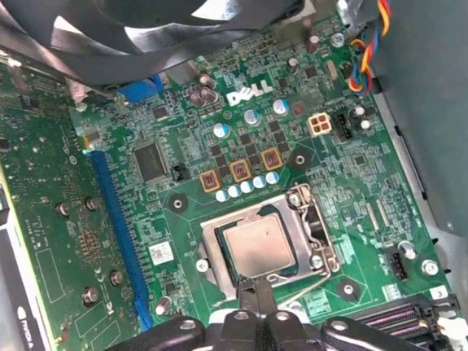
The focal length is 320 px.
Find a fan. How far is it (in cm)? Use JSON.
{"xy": [133, 19], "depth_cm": 10.0}
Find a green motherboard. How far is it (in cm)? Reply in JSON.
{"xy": [205, 168], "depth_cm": 19.1}
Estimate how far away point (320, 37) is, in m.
0.184
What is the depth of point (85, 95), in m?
0.178
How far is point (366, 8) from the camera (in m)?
0.167
